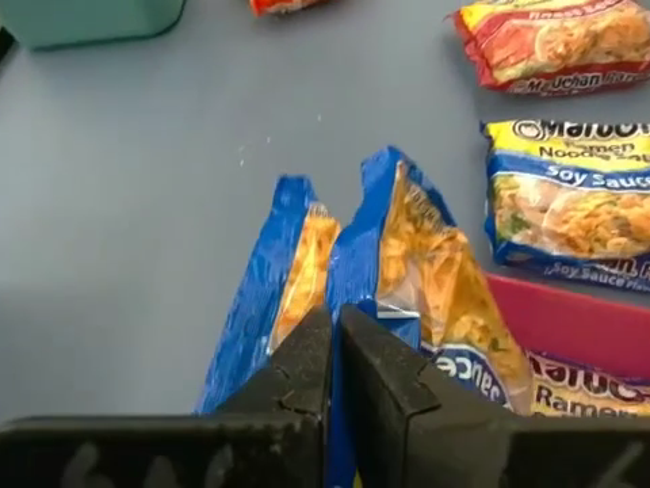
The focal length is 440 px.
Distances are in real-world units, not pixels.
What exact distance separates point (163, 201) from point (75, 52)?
0.816 ft

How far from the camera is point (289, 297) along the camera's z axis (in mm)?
129

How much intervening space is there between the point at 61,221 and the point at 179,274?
11.1cm

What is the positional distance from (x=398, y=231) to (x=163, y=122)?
29.2 cm

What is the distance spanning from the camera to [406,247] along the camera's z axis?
132 millimetres

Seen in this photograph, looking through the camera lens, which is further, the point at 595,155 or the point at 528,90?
the point at 528,90

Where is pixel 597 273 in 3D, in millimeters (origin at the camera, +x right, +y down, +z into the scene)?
(145, 16, 243)

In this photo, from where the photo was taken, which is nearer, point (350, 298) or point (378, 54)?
point (350, 298)

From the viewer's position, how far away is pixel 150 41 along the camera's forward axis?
0.428 metres

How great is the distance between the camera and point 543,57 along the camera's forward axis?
0.307 m

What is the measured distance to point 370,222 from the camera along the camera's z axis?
0.412 feet

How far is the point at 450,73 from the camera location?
35.7 cm

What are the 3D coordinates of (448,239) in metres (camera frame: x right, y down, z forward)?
(0.039, -0.001, 0.144)

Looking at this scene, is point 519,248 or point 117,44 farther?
point 117,44

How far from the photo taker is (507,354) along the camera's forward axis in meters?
0.149

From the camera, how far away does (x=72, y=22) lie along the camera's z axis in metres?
0.405

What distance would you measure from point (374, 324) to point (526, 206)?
0.184m

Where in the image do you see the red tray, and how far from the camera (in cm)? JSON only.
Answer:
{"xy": [597, 326], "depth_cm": 18.5}
